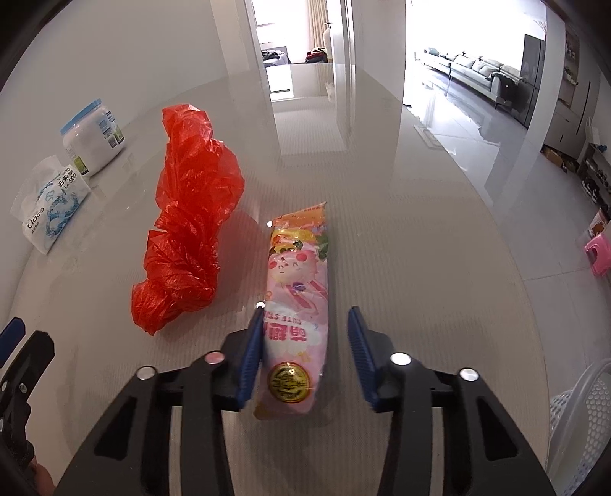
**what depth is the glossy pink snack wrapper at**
11.3 cm

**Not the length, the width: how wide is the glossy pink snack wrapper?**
3.2 cm

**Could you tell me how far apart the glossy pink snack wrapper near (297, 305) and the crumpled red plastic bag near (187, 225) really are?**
7.3 cm

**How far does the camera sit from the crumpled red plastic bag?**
11.5 cm

